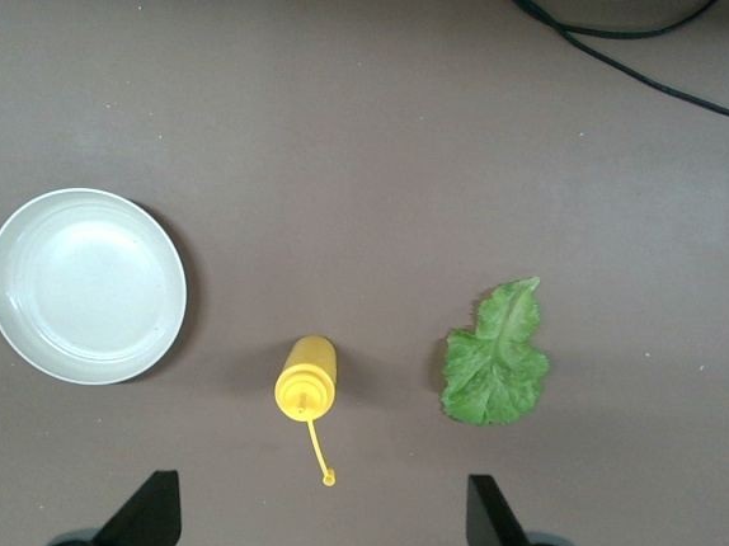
If the robot exchanged the positions of the yellow squeeze bottle @ (304,387) and the lettuce leaf, would the lettuce leaf appear on the right or left of the yellow squeeze bottle @ (304,387)?
Left.

Sweeping right in the camera image, does the gripper travel toward or away from the lettuce leaf?
Toward.

